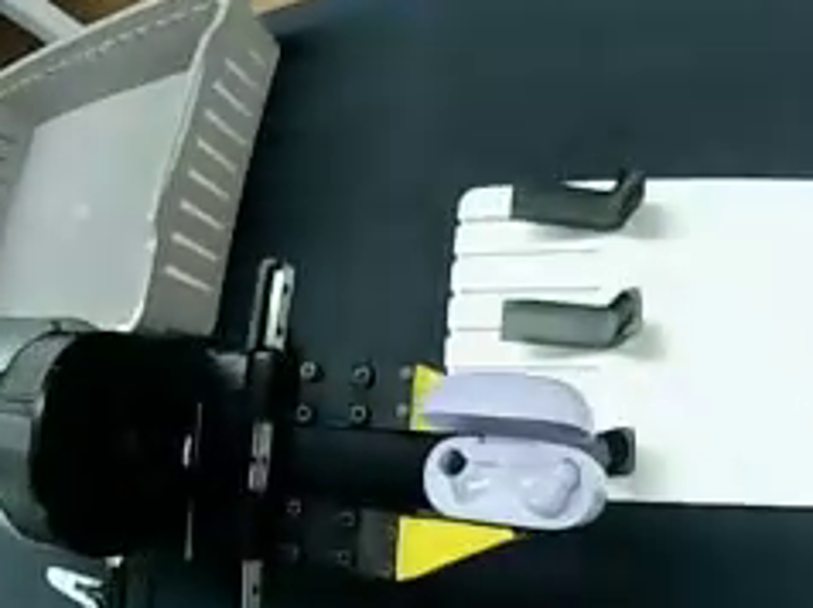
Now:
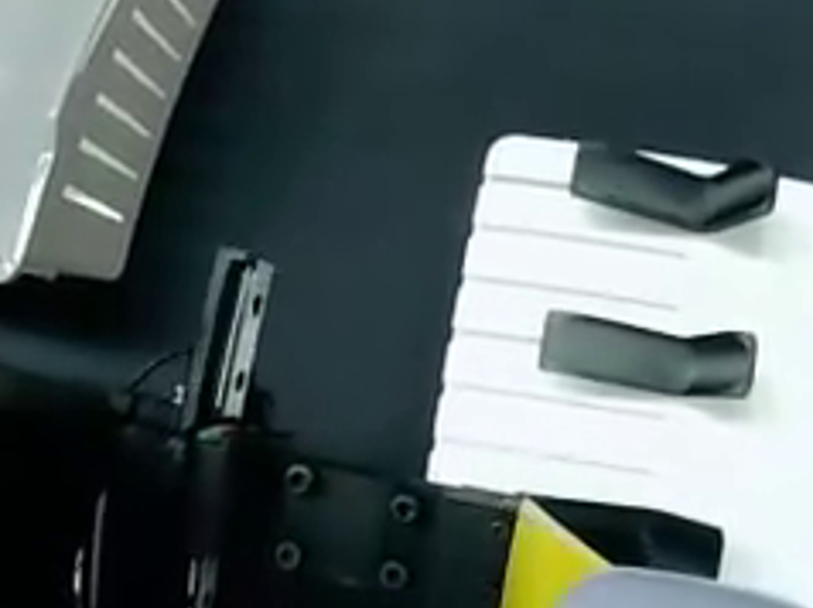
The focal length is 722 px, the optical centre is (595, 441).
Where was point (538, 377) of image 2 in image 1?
[504, 351]
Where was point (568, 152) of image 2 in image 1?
[507, 193]
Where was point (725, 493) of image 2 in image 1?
[645, 413]
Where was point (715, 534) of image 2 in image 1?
[626, 435]
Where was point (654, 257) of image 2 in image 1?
[578, 255]
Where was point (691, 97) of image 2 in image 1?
[599, 136]
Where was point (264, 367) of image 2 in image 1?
[322, 377]
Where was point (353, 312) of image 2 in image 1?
[380, 329]
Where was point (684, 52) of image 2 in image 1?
[591, 104]
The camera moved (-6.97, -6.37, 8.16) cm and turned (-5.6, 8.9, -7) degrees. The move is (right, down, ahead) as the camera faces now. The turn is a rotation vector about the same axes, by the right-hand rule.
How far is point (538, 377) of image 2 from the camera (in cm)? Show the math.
Match in image 1: (504, 351)
Lens distortion: small
Corrected for the turn = (504, 351) rotated by (5.6, -8.9, 7) degrees = (401, 256)
Shift in x = 401 - 538 = -137 px
Pixels from centre = 401 - 595 = -194 px
Depth = (focal length * move right - pixels from centre * move ahead) / shift = (722 * (-6.97) - (-194) * 8.16) / (-137) = (-5032.34 - (-1583.04)) / (-137) = -3449.3 / (-137) = 25.2 cm
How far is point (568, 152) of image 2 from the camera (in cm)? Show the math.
Match in image 1: (507, 193)
Lens distortion: too large to triangulate
Depth: about 25.6 cm
